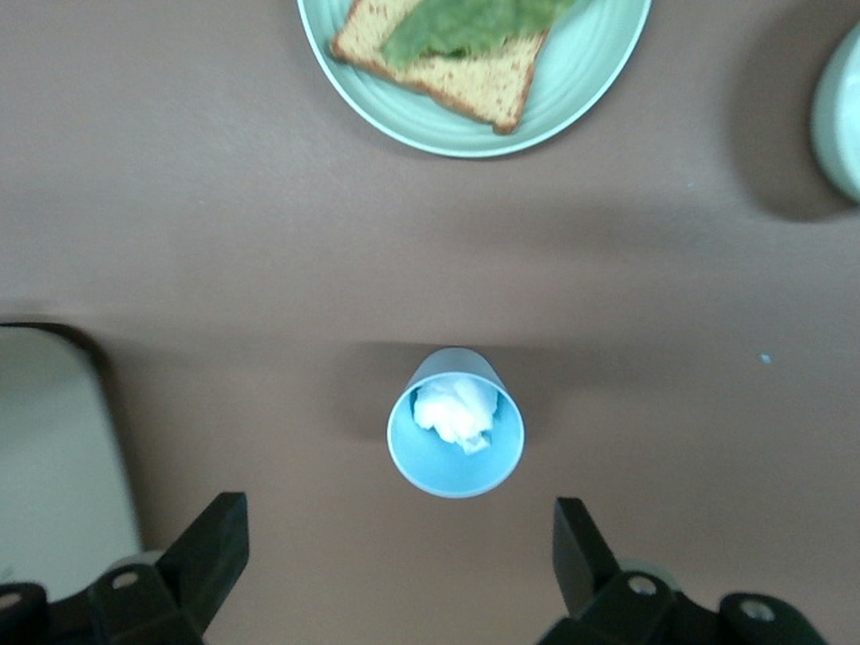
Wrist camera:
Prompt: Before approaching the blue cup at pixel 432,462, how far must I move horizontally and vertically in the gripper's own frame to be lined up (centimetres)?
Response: It's 0.9 cm to the right and 3.5 cm down in the gripper's frame.

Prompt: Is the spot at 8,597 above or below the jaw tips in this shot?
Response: The spot at 8,597 appears below the jaw tips in the shot.

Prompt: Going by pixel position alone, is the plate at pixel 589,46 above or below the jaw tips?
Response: In the image, the plate at pixel 589,46 is above the jaw tips.

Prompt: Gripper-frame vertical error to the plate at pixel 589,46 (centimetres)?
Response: The gripper's vertical error to the plate at pixel 589,46, expressed in its own frame, is 21.4 cm up.

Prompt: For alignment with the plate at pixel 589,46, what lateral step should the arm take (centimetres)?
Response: Should be 10.1 cm to the right.

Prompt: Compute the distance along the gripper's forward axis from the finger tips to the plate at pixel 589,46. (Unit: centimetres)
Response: Around 15.8 cm forward.

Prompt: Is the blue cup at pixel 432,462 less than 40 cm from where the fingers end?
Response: Yep

